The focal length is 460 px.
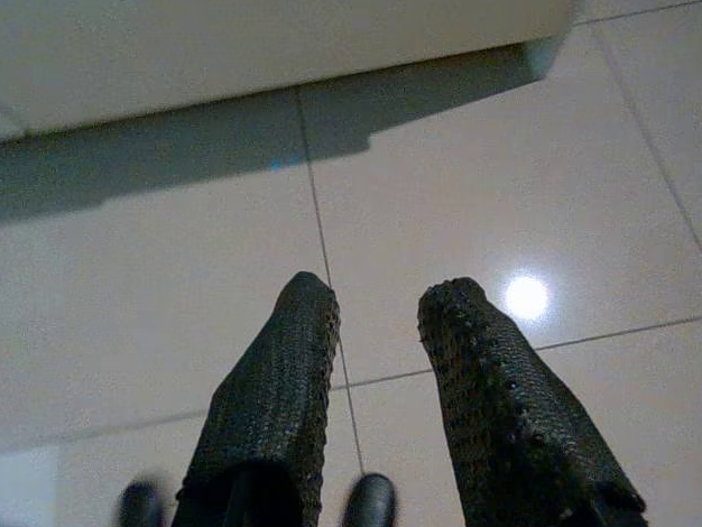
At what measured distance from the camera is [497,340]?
0.236 ft

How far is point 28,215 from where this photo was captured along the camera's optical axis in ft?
2.667

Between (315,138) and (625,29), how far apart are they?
62.9 cm

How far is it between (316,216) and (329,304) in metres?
0.688

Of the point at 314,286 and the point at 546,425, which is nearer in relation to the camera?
the point at 546,425

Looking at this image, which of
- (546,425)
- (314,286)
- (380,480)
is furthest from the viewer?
(380,480)

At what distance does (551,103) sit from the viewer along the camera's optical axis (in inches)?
32.10

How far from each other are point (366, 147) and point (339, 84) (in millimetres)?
151

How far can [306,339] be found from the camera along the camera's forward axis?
0.239 ft

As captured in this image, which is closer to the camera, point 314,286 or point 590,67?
point 314,286

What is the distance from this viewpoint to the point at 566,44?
2.788ft

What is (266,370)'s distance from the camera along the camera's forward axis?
0.067 m

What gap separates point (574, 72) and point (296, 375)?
3.120ft

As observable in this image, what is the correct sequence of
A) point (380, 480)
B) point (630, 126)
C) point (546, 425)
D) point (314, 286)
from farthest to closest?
point (630, 126), point (380, 480), point (314, 286), point (546, 425)

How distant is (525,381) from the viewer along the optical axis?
65mm

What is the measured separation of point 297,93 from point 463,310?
838mm

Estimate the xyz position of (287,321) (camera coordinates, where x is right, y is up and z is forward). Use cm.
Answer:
(-1.1, -1.0, 7.6)

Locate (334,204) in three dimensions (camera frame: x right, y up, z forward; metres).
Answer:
(-0.028, 0.100, 0.767)

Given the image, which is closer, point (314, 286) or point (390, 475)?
point (314, 286)

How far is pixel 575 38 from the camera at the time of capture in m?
0.852

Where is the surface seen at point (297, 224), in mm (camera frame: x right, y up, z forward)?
(-90, 65, 763)

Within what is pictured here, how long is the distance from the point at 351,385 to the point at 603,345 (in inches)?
14.71

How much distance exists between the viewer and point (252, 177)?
80.7 centimetres
